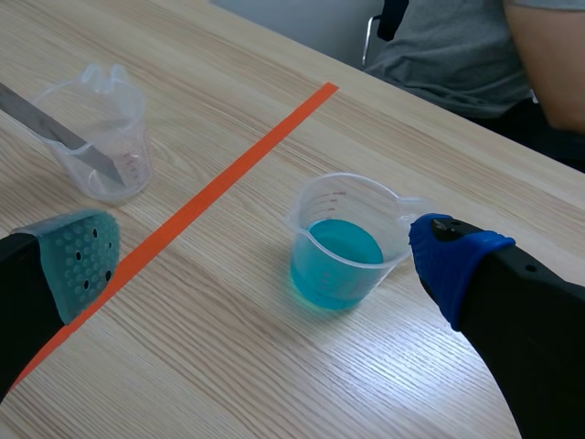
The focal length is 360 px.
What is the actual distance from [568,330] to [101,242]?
11.1 centimetres

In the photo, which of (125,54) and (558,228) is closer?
(558,228)

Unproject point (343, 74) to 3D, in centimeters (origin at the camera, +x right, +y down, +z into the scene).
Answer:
(6.8, -21.5, 53.6)

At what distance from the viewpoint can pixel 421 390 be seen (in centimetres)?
28.4

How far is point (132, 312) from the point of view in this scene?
0.954 feet

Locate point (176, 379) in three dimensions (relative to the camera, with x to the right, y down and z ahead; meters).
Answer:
(-0.091, 0.121, 0.267)

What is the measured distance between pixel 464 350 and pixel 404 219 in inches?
5.06

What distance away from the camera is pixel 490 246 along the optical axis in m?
0.084

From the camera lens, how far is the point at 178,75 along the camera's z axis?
1.583ft

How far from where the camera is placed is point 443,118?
50.2 centimetres

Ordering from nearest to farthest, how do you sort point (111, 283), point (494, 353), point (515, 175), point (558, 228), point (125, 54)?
point (494, 353)
point (111, 283)
point (558, 228)
point (515, 175)
point (125, 54)

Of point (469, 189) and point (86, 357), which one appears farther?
point (469, 189)

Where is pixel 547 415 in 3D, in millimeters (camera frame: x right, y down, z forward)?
(48, 38, 68)

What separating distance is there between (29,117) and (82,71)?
252mm

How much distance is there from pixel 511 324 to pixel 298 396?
22.9 centimetres

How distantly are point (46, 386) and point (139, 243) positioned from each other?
5.02 inches

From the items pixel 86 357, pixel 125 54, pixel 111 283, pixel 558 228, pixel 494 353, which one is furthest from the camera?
pixel 125 54

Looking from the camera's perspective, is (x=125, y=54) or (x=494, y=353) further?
(x=125, y=54)

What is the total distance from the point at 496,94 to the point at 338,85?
403 millimetres

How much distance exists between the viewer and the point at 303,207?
0.281 meters

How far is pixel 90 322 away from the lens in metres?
0.282

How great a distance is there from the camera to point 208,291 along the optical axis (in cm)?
31.0

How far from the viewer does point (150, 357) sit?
0.273m
